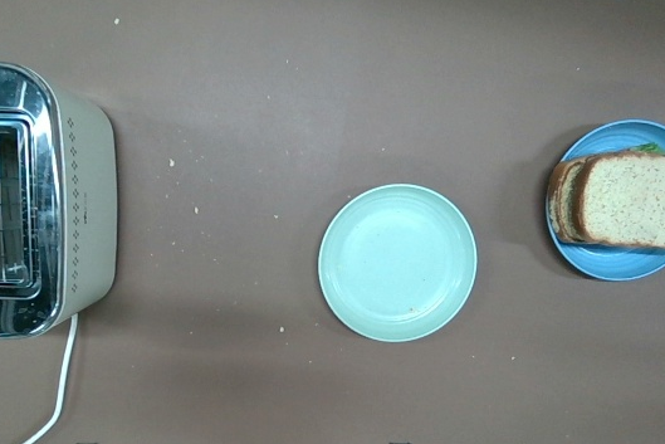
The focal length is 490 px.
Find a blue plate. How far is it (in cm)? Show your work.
Location: (396, 260)
Edge pixels: (318, 263), (475, 263)
Size in the image = 475 − 318 = 157 px
Physical size ≈ 19.6 cm
Depth = focal length × physical size ÷ size in the image = 490 × 19.6 ÷ 157 = 61.2 cm
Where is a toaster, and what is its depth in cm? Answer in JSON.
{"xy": [0, 160], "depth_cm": 44.3}
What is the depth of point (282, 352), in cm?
64.0
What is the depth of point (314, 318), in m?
0.634
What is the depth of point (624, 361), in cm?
65.2
